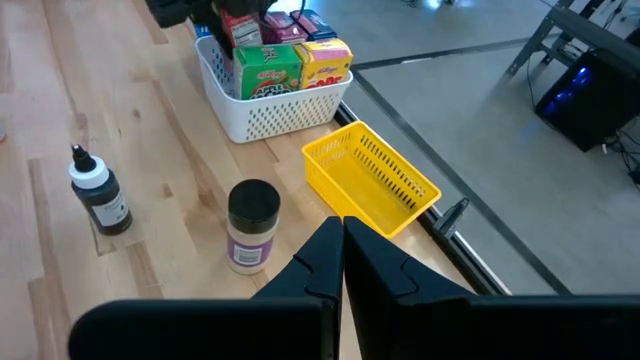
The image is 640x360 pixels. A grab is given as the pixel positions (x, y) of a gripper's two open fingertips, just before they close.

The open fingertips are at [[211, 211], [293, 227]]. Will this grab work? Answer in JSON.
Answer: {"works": true}

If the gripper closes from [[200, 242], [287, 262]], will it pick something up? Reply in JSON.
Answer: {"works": false, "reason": "slips"}

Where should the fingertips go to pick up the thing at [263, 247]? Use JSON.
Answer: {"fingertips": [[216, 215], [287, 221]]}

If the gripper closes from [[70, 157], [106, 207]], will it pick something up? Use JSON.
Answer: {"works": true}

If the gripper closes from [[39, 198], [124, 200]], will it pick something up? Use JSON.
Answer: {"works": false, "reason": "misses"}

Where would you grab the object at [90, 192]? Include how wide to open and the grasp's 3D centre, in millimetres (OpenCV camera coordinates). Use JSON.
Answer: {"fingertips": [[59, 192], [125, 168]], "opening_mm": 53, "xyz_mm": [-199, 1, 289]}

